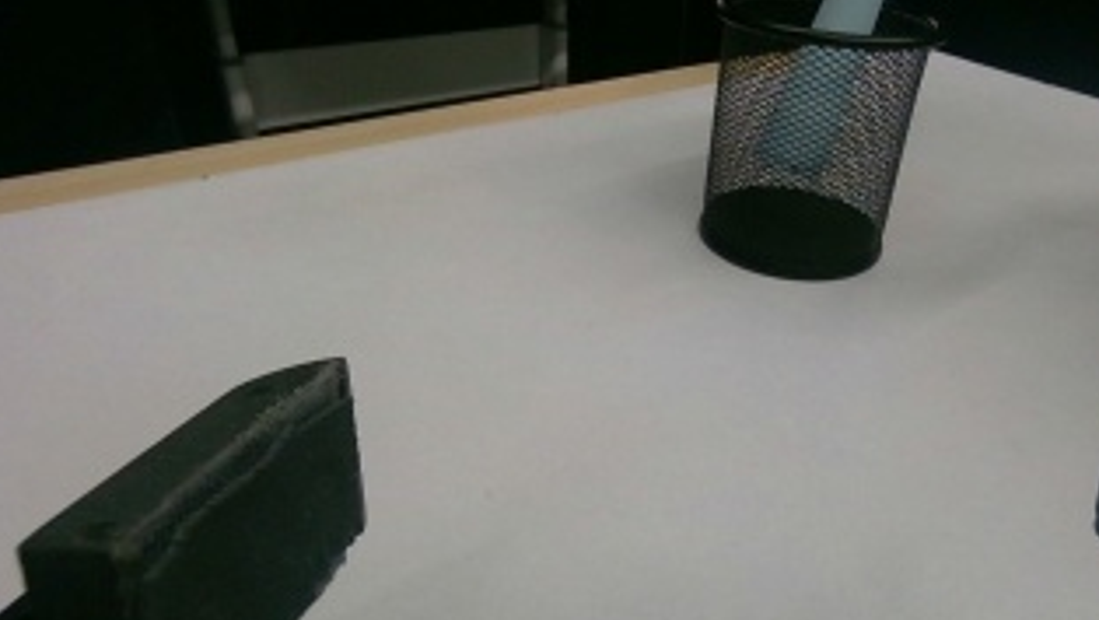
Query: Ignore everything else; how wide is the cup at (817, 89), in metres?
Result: About 0.076 m across.
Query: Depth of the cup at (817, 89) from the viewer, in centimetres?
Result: 27.6 cm, roughly.
